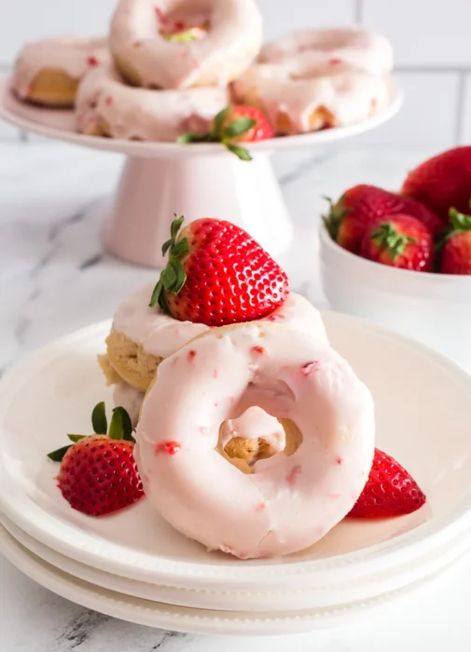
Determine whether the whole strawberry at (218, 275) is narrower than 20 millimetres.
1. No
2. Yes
1

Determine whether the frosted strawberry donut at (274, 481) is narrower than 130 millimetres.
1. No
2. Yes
2

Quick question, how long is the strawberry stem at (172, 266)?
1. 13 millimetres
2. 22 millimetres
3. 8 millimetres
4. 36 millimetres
4

